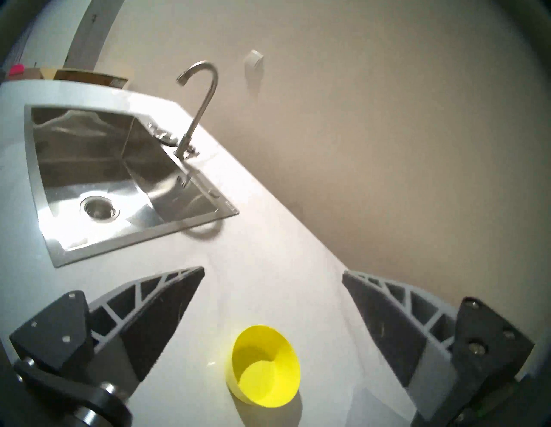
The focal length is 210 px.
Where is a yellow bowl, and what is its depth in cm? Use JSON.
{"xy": [263, 369], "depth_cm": 31.1}
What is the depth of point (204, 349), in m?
0.289
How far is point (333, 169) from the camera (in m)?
0.977
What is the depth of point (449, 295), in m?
0.849
